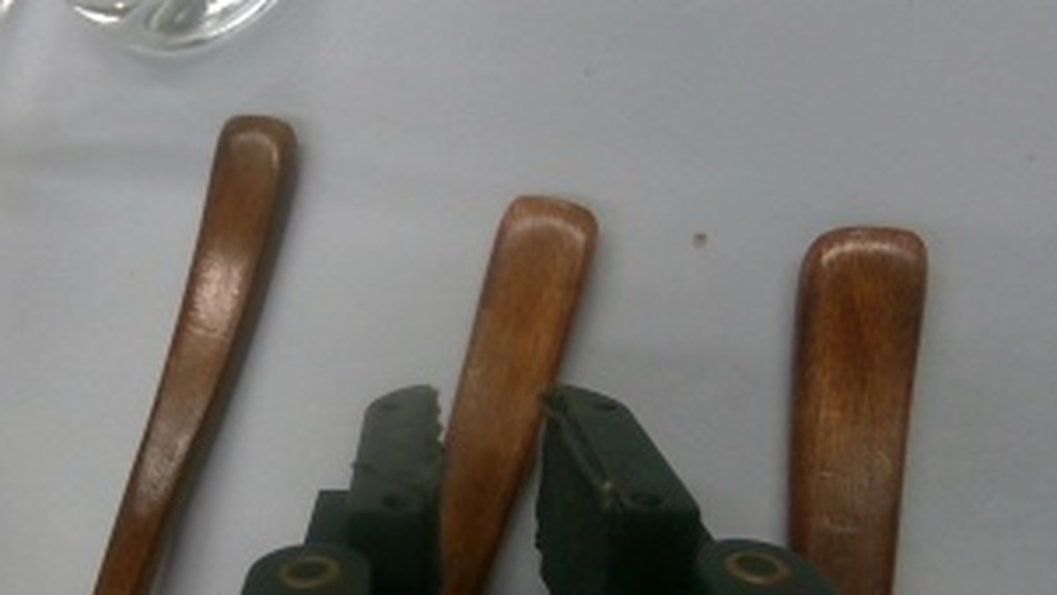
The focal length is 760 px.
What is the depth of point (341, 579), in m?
0.068
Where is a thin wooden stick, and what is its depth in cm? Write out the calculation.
Pixel: (250, 180)
Edge pixels: (159, 390), (223, 408)
Size in the image = √((223 − 159)² + (408 − 390)²) = 66 px
Physical size ≈ 1.2 cm
Depth = focal length × physical size / size in the image = 760 × 1.2 / 66 = 13.8 cm
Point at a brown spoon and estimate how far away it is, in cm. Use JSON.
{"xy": [862, 278], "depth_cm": 10.6}
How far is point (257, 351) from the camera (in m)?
0.142
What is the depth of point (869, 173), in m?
0.115
